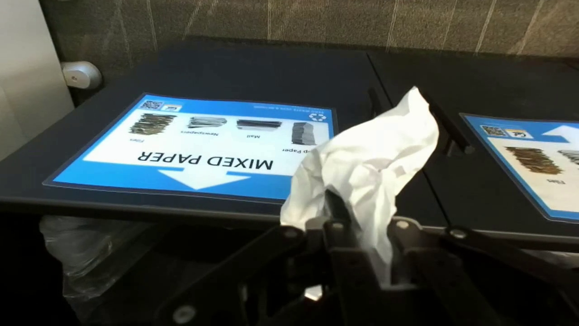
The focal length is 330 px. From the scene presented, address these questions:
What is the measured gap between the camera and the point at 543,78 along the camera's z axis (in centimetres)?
67.7

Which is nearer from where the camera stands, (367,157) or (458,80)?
(367,157)

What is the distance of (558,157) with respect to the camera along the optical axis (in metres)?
0.407

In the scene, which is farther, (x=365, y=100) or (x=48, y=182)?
(x=365, y=100)

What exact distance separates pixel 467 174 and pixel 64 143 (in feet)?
1.490

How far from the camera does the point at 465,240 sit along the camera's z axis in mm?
116

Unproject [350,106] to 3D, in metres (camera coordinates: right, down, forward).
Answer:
(0.092, -0.090, 0.506)

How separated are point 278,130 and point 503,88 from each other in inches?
18.21

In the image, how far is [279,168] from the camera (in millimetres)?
357

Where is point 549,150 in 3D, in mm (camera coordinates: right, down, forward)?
(328, -18, 421)

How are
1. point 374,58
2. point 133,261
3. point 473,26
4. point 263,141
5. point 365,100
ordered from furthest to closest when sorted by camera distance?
point 473,26 → point 374,58 → point 365,100 → point 133,261 → point 263,141

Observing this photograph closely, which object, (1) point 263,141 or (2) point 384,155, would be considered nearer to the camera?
(2) point 384,155

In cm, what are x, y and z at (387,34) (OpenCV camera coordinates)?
(24.6, -33.1, 84.0)

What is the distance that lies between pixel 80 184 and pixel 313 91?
36.1cm

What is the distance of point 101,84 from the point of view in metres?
0.961

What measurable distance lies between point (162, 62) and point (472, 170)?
1.831ft

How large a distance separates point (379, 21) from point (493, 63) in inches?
11.00

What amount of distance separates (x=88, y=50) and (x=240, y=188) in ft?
2.743

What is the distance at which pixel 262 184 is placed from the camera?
0.332 metres

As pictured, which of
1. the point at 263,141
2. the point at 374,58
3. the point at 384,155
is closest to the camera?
the point at 384,155

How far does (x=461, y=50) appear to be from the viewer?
0.856 metres

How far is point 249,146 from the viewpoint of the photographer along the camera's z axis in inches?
15.38

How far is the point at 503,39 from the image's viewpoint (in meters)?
0.834
